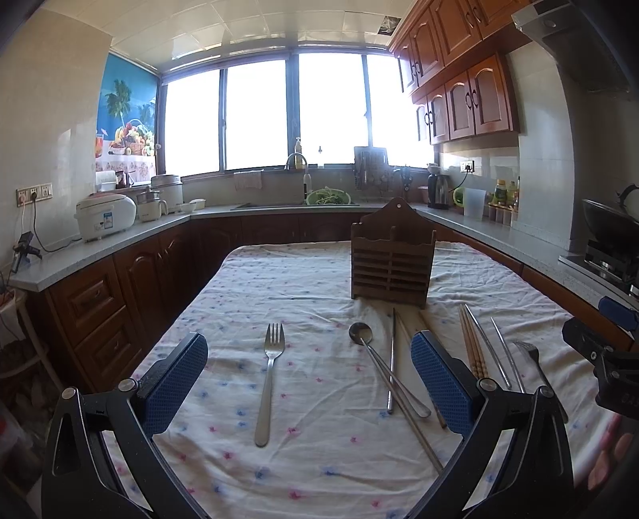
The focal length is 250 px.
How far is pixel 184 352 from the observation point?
0.084 meters

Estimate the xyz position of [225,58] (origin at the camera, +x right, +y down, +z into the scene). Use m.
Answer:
(-0.777, -1.935, 1.654)

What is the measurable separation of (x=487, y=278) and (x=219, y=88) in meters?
2.472

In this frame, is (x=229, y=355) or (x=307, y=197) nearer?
(x=229, y=355)

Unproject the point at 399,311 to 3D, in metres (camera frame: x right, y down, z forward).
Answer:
(0.156, 0.085, 0.394)

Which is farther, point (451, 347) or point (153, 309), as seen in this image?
point (153, 309)

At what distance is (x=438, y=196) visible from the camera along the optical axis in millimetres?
1390

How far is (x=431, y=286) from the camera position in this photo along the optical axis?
18.75 inches

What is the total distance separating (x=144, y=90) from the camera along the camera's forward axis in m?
1.468

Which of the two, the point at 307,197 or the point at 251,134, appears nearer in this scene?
the point at 307,197

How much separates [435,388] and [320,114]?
224.8 centimetres

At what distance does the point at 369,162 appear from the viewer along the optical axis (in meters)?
1.655

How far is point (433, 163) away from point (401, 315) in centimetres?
210.0

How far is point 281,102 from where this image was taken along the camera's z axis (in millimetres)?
1861

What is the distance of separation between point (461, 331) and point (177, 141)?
8.422 feet

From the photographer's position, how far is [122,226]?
101.4cm

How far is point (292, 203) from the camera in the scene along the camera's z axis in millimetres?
1897
